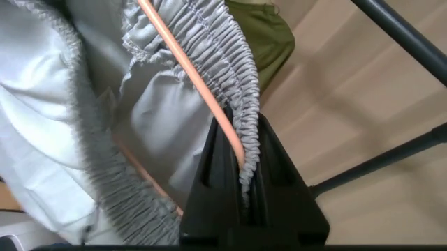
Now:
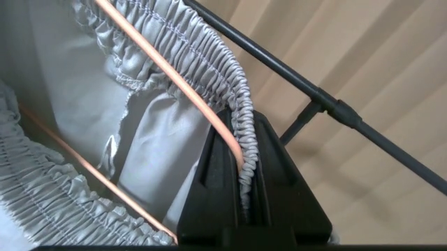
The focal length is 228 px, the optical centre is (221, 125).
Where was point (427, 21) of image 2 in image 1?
out of view
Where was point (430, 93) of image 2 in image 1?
out of view
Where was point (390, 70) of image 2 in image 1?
out of view
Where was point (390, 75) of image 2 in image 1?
out of view
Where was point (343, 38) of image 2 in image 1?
out of view
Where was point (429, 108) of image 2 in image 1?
out of view
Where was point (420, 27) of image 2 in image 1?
out of view
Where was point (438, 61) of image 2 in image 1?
out of view
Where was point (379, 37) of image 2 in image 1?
out of view
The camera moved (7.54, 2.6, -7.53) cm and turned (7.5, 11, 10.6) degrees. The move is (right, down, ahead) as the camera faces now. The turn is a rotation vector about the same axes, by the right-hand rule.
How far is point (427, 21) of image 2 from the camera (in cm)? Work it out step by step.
Same point in image 1: out of view, so can't triangulate
Depth ≈ 38.5 cm
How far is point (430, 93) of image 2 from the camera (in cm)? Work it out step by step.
Same point in image 1: out of view, so can't triangulate
Depth ≈ 44.2 cm
